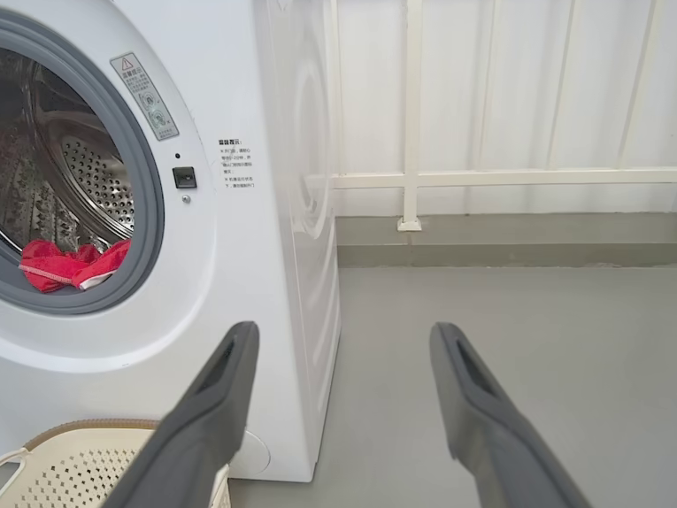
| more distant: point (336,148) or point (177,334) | point (336,148) |
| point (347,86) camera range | 139 centimeters |
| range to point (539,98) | 132 centimeters |
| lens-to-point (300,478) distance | 61 centimeters |
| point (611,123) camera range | 130 centimeters |
